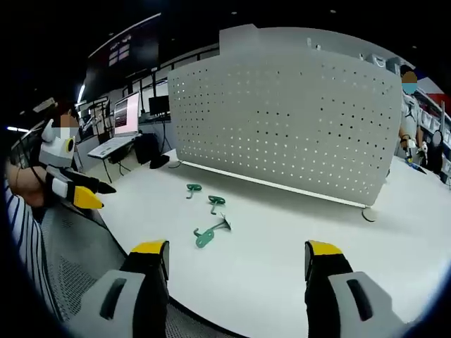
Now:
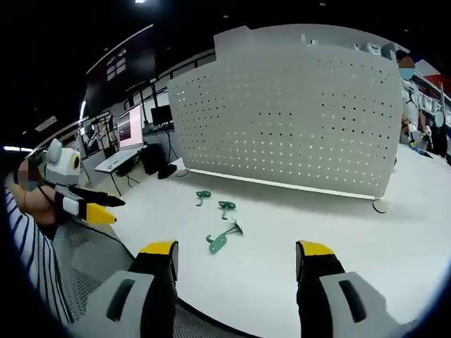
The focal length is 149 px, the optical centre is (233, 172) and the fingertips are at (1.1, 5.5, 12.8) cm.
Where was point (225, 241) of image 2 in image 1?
[213, 236]
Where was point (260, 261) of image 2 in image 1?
[247, 259]
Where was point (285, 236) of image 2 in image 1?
[275, 237]
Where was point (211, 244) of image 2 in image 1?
[198, 238]
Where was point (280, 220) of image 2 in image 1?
[269, 220]
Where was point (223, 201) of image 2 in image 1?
[213, 196]
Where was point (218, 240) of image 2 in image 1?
[206, 234]
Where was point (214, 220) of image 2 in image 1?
[203, 214]
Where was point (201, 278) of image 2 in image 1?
[187, 272]
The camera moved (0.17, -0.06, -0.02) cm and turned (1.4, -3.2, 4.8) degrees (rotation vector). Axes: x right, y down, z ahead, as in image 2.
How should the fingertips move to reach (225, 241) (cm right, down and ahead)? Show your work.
Same point in image 1: (213, 236)
Lens distortion: small
Without the rotation = (213, 236) rotated by (-1.4, 3.2, -4.8) degrees = (227, 241)
Parallax in x = 227 − 225 = 2 px, too small to triangulate
Depth ≈ 27.3 cm
Right of the camera ≈ -1.6 cm
Down from the camera ≈ 13.6 cm
From the fingertips = (right, down, depth) − fingertips = (-1.6, 13.6, 27.3) − (1.1, 5.5, 12.8) = (-2.7, 8.1, 14.5) cm
Between the fingers? no
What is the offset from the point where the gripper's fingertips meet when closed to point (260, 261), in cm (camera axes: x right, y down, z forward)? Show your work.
Same point in image 1: (247, 259)
Lens distortion: too large to triangulate
Depth ≈ 22.4 cm
Right of the camera ≈ 4.6 cm
Down from the camera ≈ 15.5 cm
From the fingertips = (right, down, depth) − fingertips = (4.6, 15.5, 22.4) − (1.1, 5.5, 12.8) = (3.5, 10.0, 9.6) cm
Between the fingers? no
